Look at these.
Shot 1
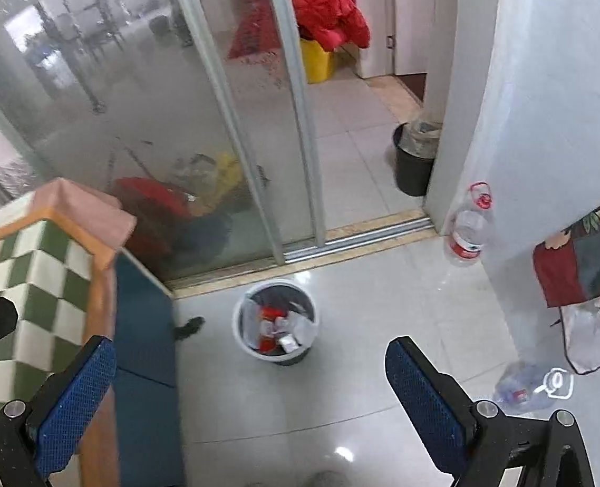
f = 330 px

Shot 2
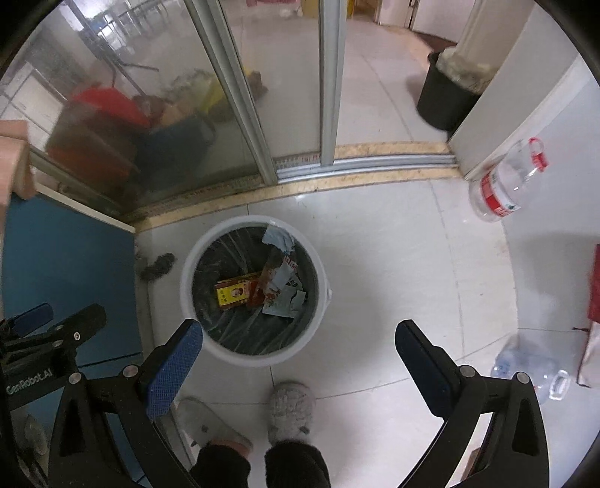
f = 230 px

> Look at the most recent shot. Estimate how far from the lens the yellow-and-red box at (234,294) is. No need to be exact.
approx. 0.5 m
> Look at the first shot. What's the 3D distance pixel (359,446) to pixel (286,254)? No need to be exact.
approx. 0.8 m
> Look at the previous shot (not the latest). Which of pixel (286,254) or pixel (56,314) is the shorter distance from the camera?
pixel (56,314)
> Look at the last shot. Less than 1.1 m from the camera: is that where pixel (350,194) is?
yes
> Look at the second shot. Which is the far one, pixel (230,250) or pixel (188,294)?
pixel (230,250)
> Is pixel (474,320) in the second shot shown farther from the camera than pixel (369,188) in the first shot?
no
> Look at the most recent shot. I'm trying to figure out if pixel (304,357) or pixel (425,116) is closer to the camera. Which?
pixel (304,357)
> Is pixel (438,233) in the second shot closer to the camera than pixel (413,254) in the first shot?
yes
